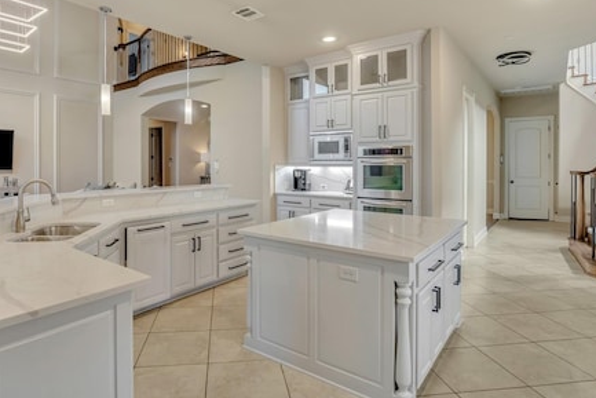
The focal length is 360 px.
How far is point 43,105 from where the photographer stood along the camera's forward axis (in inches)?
223

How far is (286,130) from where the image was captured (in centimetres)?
576

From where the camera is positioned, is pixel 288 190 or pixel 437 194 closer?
pixel 437 194

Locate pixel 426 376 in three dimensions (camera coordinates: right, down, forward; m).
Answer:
(0.76, 1.07, 2.45)

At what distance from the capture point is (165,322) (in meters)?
3.12

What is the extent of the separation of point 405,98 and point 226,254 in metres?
2.78

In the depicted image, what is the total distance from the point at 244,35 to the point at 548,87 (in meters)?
7.05

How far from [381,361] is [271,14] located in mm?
3197

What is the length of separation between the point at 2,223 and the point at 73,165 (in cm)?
453

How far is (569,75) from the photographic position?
7518mm

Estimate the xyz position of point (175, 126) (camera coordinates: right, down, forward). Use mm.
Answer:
(-3438, -2047, 9701)

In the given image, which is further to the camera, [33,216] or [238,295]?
[238,295]

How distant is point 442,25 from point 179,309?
13.2 ft

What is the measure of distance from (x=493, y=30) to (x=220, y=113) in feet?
13.3

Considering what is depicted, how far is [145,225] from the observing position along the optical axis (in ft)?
10.4

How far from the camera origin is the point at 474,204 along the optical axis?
6121 mm

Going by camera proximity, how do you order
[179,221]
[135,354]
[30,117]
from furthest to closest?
1. [30,117]
2. [179,221]
3. [135,354]

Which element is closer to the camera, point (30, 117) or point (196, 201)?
point (196, 201)

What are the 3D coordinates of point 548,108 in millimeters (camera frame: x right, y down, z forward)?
(5639, -2123, 8771)

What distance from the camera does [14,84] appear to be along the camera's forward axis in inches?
207

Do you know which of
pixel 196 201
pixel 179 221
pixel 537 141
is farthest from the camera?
pixel 537 141

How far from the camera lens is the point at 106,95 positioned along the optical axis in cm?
329

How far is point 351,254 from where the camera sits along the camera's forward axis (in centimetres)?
212
